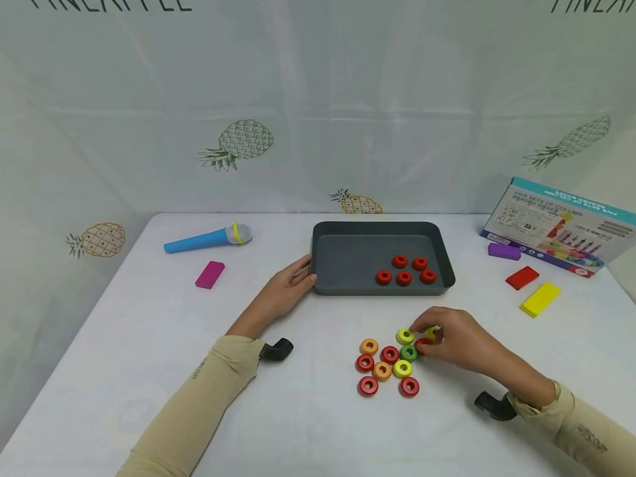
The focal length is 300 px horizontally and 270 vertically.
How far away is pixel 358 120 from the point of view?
1.637 ft

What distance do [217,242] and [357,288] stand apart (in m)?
0.31

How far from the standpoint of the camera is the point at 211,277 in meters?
0.60

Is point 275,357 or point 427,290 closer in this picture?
point 275,357

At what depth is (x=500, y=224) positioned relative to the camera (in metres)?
0.60

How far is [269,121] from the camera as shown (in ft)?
1.68

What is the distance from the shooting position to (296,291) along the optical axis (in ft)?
1.70

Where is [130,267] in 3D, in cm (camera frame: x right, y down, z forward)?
(-37.4, 6.6, 64.0)

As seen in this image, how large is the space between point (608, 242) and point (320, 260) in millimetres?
520

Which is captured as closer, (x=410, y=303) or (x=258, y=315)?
(x=258, y=315)

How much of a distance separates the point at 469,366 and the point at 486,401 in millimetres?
69

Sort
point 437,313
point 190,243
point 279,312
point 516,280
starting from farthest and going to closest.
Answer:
point 190,243, point 516,280, point 279,312, point 437,313

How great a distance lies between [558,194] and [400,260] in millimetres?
309

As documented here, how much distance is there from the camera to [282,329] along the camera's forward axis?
528 millimetres

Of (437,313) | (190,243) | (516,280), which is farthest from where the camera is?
(190,243)

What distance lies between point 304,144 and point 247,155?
0.371ft

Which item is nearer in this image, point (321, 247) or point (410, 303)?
point (410, 303)

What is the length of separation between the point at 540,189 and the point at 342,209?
1.296ft

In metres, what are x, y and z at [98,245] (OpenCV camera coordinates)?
(-0.459, 0.017, 0.675)

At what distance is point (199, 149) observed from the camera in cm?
56.2

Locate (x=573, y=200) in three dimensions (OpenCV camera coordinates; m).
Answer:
(0.444, -0.073, 0.490)

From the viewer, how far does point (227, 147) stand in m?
0.56

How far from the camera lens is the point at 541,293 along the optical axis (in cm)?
54.0
